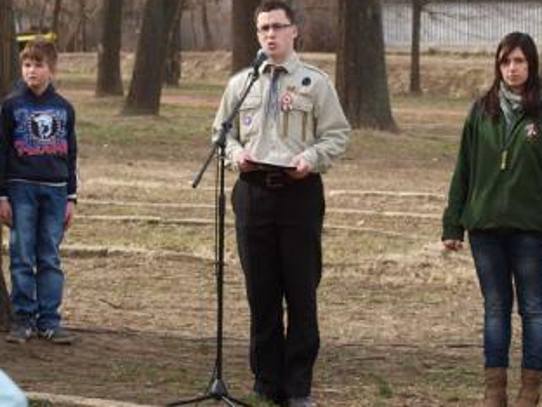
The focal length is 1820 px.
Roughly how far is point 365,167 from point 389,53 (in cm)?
4096

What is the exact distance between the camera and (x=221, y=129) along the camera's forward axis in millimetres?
8830

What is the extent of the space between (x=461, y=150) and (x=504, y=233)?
48cm

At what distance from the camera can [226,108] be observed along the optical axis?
8.89 m

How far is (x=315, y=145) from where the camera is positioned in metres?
8.80

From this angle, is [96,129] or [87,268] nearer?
[87,268]

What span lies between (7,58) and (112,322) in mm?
1896

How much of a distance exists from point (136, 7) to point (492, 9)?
521 inches

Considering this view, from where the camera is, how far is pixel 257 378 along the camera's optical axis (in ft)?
30.1

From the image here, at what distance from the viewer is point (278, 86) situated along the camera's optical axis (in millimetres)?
8853

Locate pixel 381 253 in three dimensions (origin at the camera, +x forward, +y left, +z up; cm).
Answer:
(1526, -92, -41)

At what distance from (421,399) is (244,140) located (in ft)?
5.47

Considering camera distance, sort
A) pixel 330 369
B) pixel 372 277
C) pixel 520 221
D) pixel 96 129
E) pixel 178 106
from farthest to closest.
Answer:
1. pixel 178 106
2. pixel 96 129
3. pixel 372 277
4. pixel 330 369
5. pixel 520 221

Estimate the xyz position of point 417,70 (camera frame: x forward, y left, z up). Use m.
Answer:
(49.16, -3.96, 3.58)

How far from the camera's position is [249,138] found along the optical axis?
8853 mm

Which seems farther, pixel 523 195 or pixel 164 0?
pixel 164 0

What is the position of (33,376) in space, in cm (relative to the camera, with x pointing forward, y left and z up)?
(964, 125, -91)

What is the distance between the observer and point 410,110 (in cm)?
4034

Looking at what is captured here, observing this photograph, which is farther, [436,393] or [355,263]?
[355,263]

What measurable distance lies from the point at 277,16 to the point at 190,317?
3.86 m

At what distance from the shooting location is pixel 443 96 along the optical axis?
48.7 metres

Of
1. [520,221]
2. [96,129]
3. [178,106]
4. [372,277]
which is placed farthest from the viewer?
[178,106]

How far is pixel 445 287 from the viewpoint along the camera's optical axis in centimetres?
1373
